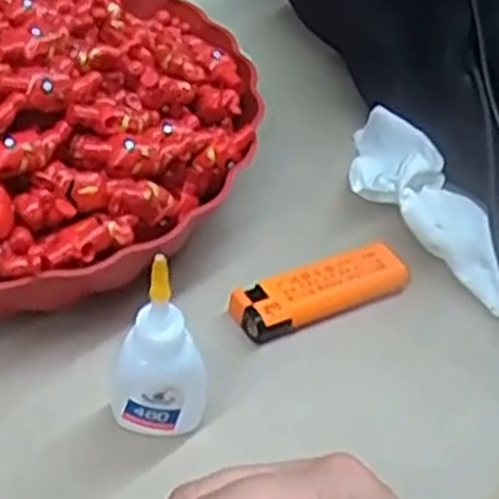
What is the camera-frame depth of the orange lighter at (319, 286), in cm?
37.0
